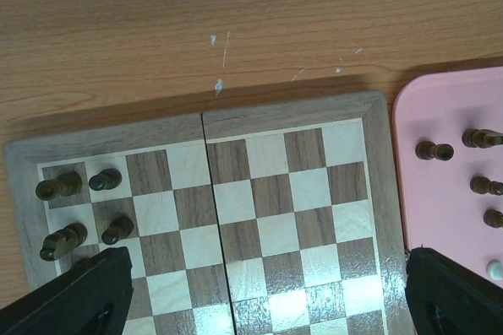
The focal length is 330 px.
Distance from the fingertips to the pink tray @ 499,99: 29.5 cm.
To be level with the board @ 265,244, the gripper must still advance 12.8 cm.
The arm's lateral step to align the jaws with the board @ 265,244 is 0.3 cm left.
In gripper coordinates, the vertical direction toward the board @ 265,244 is down.
